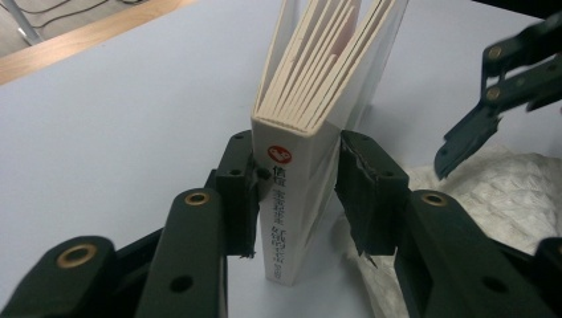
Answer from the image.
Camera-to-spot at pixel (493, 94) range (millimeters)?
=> 141 mm
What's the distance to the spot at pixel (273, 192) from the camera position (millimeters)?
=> 92 mm
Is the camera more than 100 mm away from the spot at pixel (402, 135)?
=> yes
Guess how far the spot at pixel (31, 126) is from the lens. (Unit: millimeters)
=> 242 mm
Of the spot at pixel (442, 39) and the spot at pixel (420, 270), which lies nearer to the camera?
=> the spot at pixel (420, 270)
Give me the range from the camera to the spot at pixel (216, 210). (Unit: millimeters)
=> 70 mm
